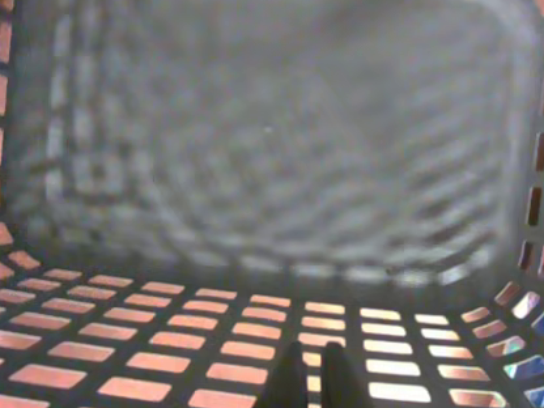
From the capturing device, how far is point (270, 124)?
0.990 ft

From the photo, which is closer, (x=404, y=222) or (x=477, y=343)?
(x=477, y=343)

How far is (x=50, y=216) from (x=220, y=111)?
0.147 meters

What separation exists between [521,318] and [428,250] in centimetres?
7.2

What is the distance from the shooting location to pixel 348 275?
0.297 metres

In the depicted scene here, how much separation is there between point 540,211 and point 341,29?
0.593ft

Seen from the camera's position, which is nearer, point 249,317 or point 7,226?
point 249,317

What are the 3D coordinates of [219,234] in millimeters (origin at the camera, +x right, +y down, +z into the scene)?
(-37, 22, 310)

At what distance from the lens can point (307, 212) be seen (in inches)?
11.81

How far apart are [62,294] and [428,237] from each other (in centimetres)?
24.2

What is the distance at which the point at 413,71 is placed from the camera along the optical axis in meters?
0.286

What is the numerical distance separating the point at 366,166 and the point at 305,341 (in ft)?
0.415

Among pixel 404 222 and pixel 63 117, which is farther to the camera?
pixel 63 117

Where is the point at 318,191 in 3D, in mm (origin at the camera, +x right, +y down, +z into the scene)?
(33, -9, 298)

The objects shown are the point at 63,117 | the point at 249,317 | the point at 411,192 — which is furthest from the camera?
the point at 63,117

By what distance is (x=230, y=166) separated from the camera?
30.7cm

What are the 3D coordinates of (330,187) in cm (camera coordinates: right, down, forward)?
(4.2, -1.1, 29.7)

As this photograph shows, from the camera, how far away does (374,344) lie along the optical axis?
23.9cm

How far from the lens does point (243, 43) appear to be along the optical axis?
0.992 ft

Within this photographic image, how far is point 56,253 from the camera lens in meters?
0.327

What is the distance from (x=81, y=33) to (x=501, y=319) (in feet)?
1.151

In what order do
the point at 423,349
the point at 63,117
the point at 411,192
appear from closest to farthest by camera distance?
the point at 423,349
the point at 411,192
the point at 63,117

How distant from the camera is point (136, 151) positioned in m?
0.317
